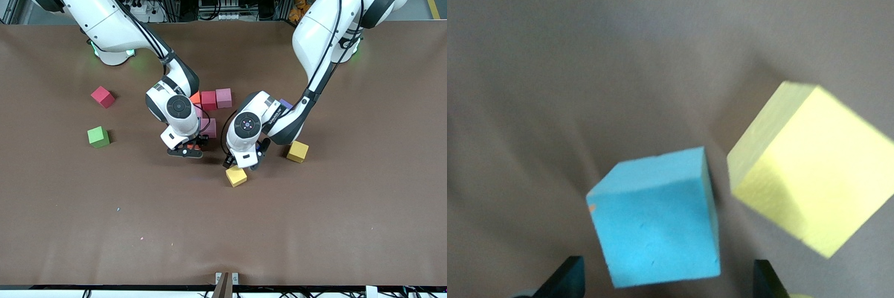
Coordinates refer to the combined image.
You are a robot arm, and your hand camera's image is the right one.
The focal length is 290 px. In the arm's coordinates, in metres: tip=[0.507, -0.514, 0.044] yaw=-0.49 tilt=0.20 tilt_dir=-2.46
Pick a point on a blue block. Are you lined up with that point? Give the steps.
Blue block: at (655, 218)
Going straight down, the gripper lands at: (669, 274)
Gap right in the picture ≈ -0.005 m
Gap up in the picture ≈ 0.038 m
Picture right, in the arm's axes = (cos(yaw), sin(yaw)) = (cos(-0.49), sin(-0.49)) = (0.882, -0.471)
Picture up, in the arm's axes = (-sin(yaw), cos(yaw)) = (0.471, 0.882)
Move = gap right × picture right + gap up × picture up = -0.005 × (0.882, -0.471) + 0.038 × (0.471, 0.882) = (0.013, 0.036) m
Goal = tip + move = (0.507, -0.514) + (0.013, 0.036) = (0.520, -0.478) m
Distance to move = √(0.013² + 0.036²) = 0.038 m
Lined up (within 0.02 m)? 0.038 ≥ 0.02, so no
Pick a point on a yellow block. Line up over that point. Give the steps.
Yellow block: at (822, 168)
Going straight down, the gripper lands at: (669, 274)
Gap right in the picture ≈ 0.073 m
Gap up in the picture ≈ 0.067 m
Picture right, in the arm's axes = (cos(yaw), sin(yaw)) = (cos(-0.49), sin(-0.49)) = (0.882, -0.471)
Picture up, in the arm's axes = (-sin(yaw), cos(yaw)) = (0.471, 0.882)
Move = gap right × picture right + gap up × picture up = 0.073 × (0.882, -0.471) + 0.067 × (0.471, 0.882) = (0.096, 0.025) m
Goal = tip + move = (0.507, -0.514) + (0.096, 0.025) = (0.603, -0.489) m
Distance to move = √(0.096² + 0.025²) = 0.099 m
Lined up before moving (within 0.02 m)? 0.099 ≥ 0.02, so no
